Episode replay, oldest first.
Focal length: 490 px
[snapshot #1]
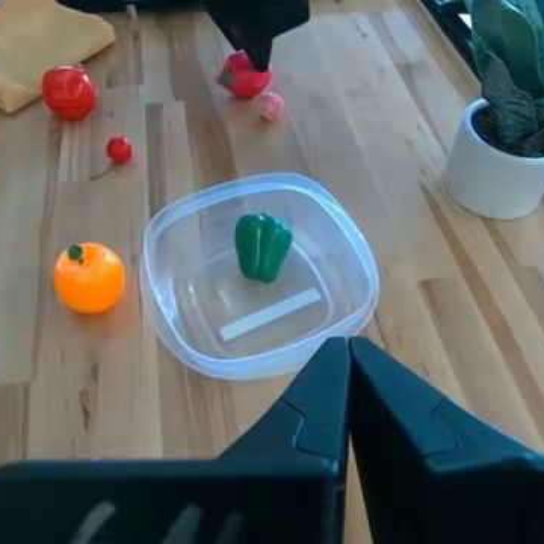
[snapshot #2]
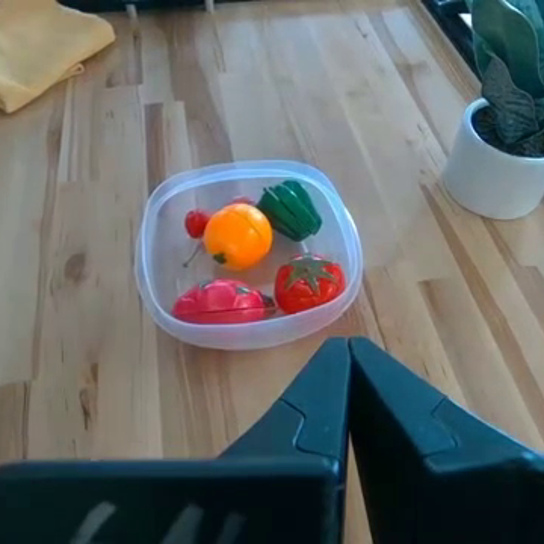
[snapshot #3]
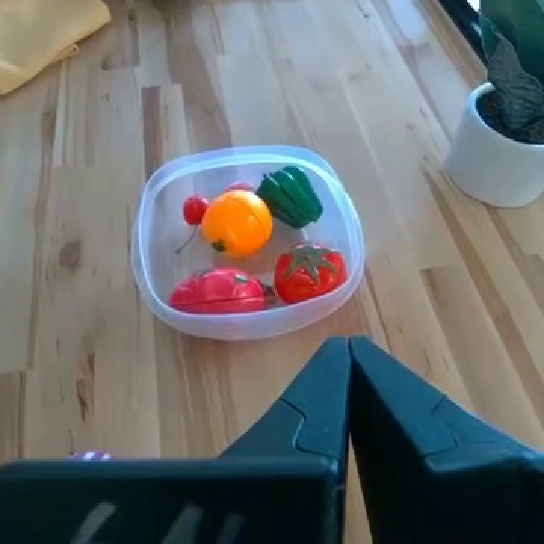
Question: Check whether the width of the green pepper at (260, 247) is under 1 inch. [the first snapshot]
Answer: No.

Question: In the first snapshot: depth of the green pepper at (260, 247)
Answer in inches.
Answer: Somewhere near 15.7 inches.

